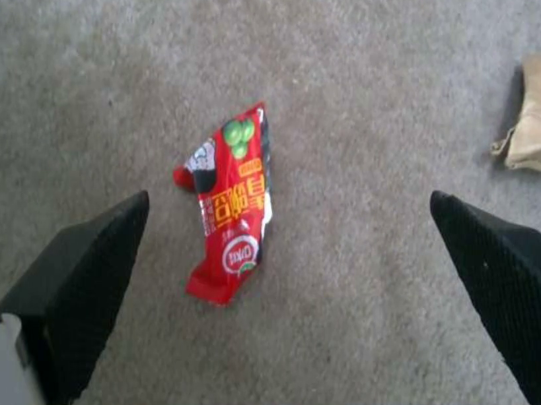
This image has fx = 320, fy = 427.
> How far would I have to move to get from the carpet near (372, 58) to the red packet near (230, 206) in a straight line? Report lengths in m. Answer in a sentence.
distance from the carpet near (372, 58) to the red packet near (230, 206) is roughly 0.133 m
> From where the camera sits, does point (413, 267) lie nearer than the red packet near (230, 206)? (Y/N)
N
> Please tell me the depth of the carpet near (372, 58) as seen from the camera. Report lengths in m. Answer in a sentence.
In this image, the depth of the carpet near (372, 58) is roughly 0.217 m.
